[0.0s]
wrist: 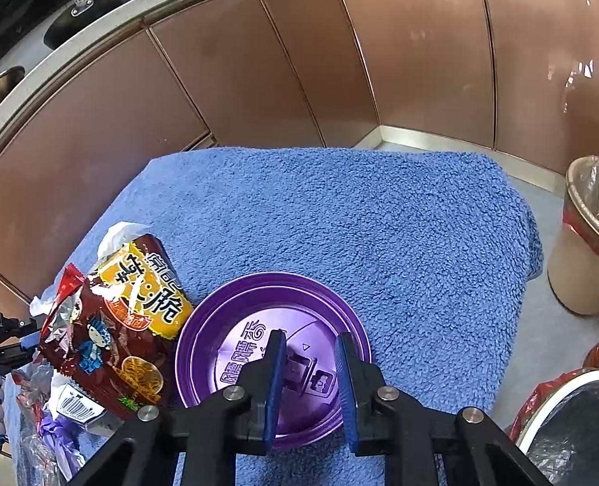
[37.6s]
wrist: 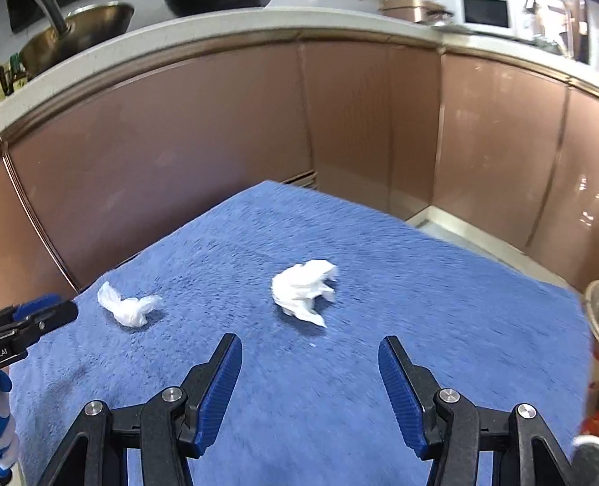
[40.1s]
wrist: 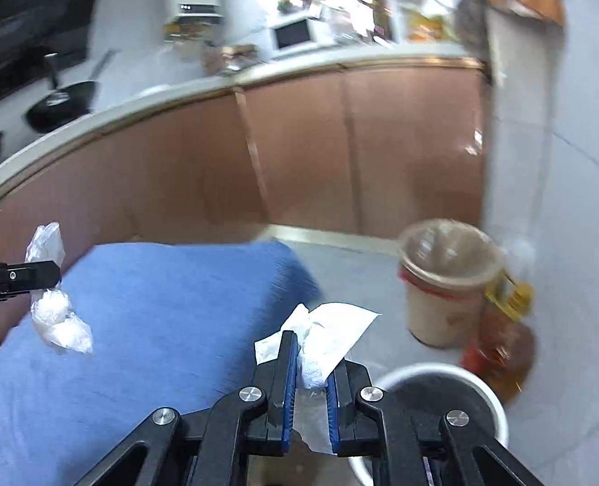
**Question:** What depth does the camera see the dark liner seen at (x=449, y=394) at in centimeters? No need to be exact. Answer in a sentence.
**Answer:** From where the picture was taken, the dark liner seen at (x=449, y=394) is about 38 cm away.

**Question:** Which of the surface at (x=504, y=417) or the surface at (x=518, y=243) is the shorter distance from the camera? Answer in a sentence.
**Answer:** Measured from the camera, the closer of the surface at (x=504, y=417) and the surface at (x=518, y=243) is the surface at (x=504, y=417).

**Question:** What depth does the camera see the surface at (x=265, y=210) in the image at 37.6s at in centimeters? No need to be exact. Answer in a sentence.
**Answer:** The image puts the surface at (x=265, y=210) in the image at 37.6s at a depth of 44 cm.

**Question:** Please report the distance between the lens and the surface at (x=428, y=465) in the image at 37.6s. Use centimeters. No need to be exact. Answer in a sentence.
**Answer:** The distance from the camera to the surface at (x=428, y=465) in the image at 37.6s is 14 cm.

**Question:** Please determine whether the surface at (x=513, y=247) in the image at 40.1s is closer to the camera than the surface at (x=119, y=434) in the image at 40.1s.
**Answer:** No.

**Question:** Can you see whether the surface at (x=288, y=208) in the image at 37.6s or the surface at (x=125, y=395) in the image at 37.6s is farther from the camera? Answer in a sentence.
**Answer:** Of the two, the surface at (x=288, y=208) in the image at 37.6s and the surface at (x=125, y=395) in the image at 37.6s, the farther is the surface at (x=288, y=208) in the image at 37.6s.

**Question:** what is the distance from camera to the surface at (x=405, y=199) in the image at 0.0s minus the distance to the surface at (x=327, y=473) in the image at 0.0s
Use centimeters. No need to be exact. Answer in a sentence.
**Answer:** The front-to-back separation from the surface at (x=327, y=473) in the image at 0.0s back to the surface at (x=405, y=199) in the image at 0.0s is 8 cm.

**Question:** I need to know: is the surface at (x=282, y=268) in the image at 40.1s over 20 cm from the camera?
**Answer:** Yes.

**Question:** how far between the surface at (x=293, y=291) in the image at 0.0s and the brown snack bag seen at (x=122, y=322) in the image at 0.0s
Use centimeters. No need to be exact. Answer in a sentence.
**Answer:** Taking depth into account, the surface at (x=293, y=291) in the image at 0.0s and the brown snack bag seen at (x=122, y=322) in the image at 0.0s are 9 cm apart.

